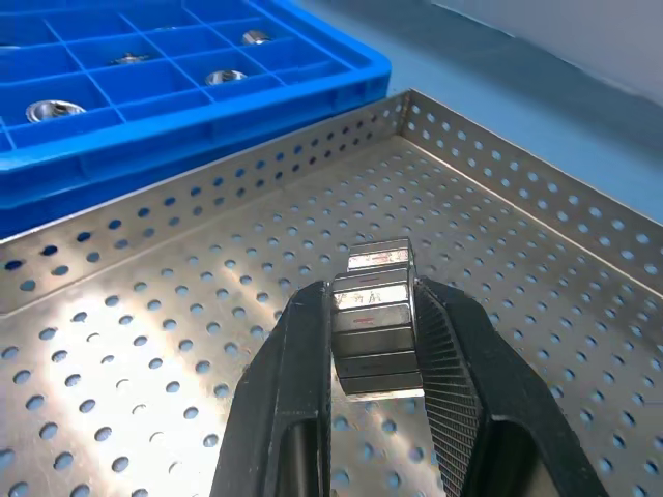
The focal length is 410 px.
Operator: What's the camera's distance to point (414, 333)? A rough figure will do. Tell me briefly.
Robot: 90 mm from the camera.
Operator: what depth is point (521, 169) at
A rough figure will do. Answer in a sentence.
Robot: It's about 294 mm away.
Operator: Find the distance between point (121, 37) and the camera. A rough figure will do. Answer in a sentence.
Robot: I'd say 322 mm.
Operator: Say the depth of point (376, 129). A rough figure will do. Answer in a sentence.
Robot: It's about 332 mm away.
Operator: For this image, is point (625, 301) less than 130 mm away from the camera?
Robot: No.
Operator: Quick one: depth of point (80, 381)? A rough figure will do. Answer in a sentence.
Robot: It's roughly 183 mm from the lens.
